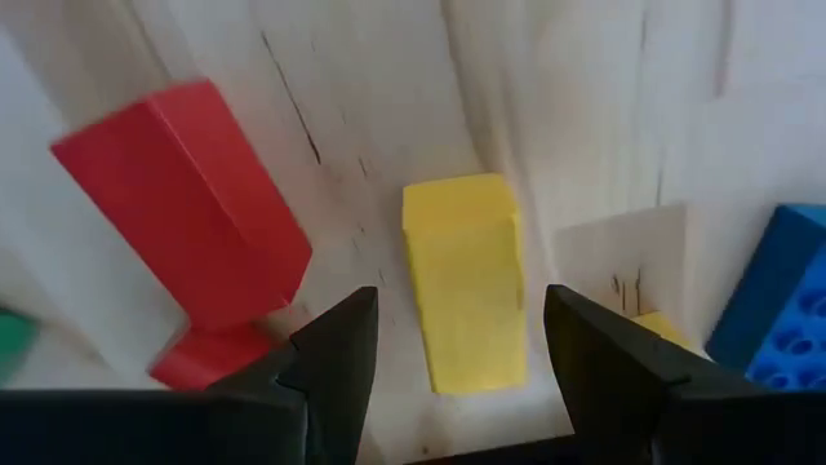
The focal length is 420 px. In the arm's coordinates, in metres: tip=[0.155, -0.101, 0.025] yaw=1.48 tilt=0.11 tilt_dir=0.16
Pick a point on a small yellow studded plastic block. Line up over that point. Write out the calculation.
Small yellow studded plastic block: at (466, 279)
Going straight down, the gripper lands at: (456, 297)
Gap right in the image ≈ 0.001 m
Gap up in the image ≈ 0.006 m
Image right, in the arm's axes = (cos(yaw), sin(yaw)) = (cos(1.48), sin(1.48)) = (0.091, 0.996)
Image up, in the arm's axes = (-sin(yaw), cos(yaw)) = (-0.996, 0.091)
Move = gap right · image right + gap up · image up = 0.001 · (0.091, 0.996) + 0.006 · (-0.996, 0.091) = (-0.006, 0.002) m
Goal = tip + move = (0.155, -0.101) + (-0.006, 0.002) = (0.149, -0.099) m
Length of the move = √((-0.006)² + 0.002²) = 0.006 m
Lined up already (within 0.02 m)? 0.006 < 0.02, so yes
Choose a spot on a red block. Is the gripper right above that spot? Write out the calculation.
Red block: at (187, 200)
Going straight down, the gripper lands at: (456, 297)
Gap right in the image ≈ -0.066 m
Gap up in the image ≈ 0.029 m
Image right, in the arm's axes = (cos(yaw), sin(yaw)) = (cos(1.48), sin(1.48)) = (0.091, 0.996)
Image up, in the arm's axes = (-sin(yaw), cos(yaw)) = (-0.996, 0.091)
Move = gap right · image right + gap up · image up = -0.066 · (0.091, 0.996) + 0.029 · (-0.996, 0.091) = (-0.035, -0.063) m
Goal = tip + move = (0.155, -0.101) + (-0.035, -0.063) = (0.120, -0.164) m
Length of the move = √((-0.035)² + (-0.063)²) = 0.072 m
Lined up (within 0.02 m)? 0.072 ≥ 0.02, so no
